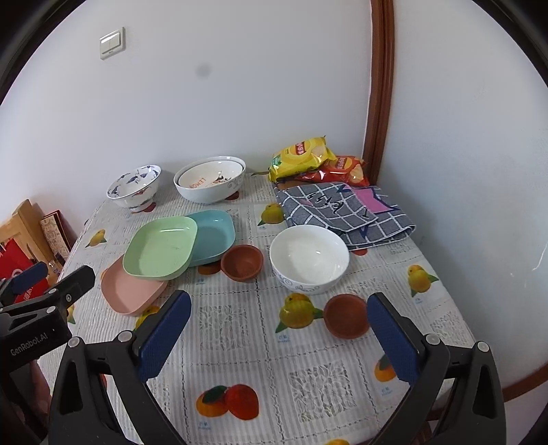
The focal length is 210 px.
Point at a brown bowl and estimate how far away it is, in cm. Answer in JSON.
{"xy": [240, 262], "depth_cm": 36.8}
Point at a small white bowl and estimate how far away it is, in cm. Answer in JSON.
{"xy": [206, 181], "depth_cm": 58.5}
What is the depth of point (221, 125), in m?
0.551
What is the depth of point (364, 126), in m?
0.626
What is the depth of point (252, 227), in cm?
45.3
